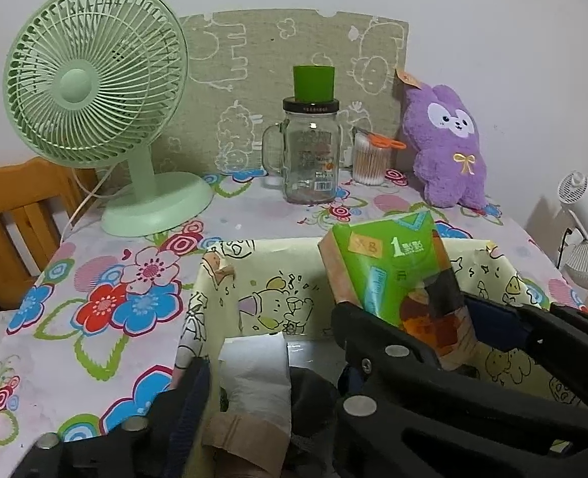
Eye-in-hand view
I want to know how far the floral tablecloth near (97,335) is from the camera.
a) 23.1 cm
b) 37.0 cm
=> a
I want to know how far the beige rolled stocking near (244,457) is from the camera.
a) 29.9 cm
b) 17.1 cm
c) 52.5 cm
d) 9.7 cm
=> d
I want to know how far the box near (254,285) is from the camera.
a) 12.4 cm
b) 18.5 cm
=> b
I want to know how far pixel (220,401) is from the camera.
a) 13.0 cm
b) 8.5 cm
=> a
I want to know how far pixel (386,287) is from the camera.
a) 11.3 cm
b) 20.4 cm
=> a
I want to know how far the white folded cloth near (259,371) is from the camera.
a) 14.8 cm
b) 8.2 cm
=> a
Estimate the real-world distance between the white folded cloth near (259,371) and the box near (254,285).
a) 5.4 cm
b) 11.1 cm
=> a
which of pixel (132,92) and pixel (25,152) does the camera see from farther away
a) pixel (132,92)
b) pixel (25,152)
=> b
